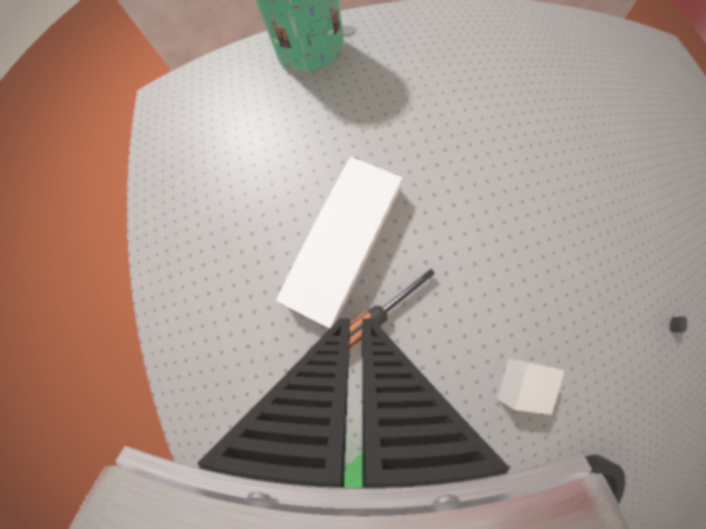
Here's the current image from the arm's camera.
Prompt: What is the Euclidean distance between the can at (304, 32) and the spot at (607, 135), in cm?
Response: 33.5 centimeters

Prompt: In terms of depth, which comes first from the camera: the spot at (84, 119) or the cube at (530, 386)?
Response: The cube at (530, 386)

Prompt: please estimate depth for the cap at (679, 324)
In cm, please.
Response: 18.4 centimeters

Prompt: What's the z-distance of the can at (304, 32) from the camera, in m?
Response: 0.215 meters

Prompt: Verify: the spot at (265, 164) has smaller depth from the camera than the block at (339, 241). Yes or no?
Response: No

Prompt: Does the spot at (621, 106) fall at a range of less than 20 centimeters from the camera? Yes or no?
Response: No

